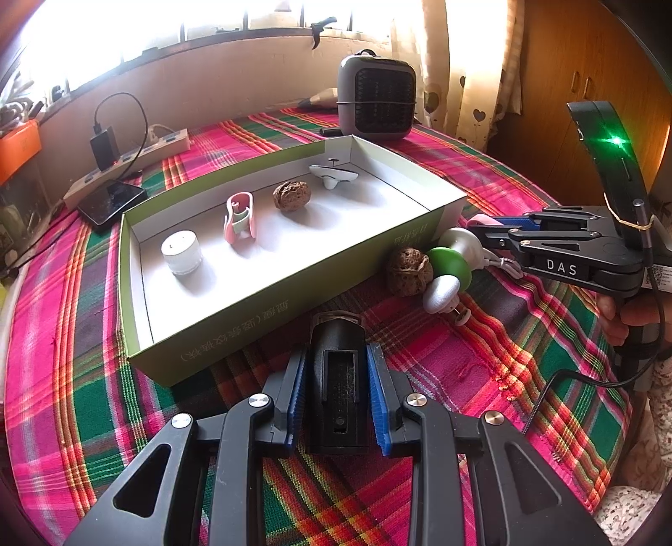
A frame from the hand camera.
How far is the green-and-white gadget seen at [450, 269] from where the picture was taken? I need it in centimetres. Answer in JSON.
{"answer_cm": 14.3}
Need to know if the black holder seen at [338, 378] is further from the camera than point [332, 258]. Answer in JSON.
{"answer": false}
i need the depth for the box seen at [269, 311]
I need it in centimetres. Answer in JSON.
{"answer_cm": 11.9}
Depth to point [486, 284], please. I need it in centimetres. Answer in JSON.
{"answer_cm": 16.6}
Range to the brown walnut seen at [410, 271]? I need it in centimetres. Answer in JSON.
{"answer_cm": 13.4}
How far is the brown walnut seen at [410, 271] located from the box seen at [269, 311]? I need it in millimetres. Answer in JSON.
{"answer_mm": 75}
